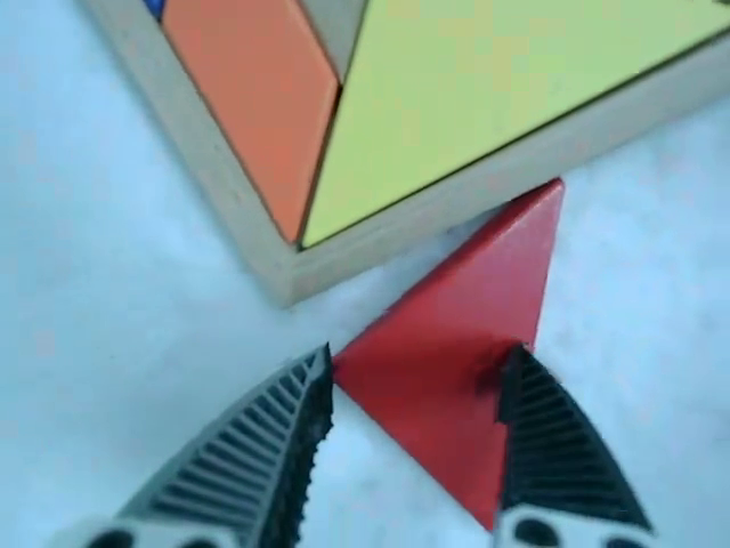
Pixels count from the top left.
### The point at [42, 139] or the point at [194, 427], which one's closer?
point at [42, 139]

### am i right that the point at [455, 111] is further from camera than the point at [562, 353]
no

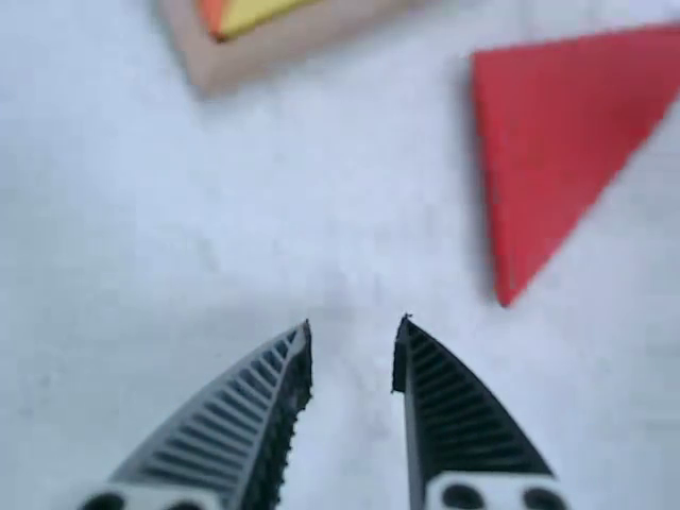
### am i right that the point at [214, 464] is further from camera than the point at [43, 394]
no

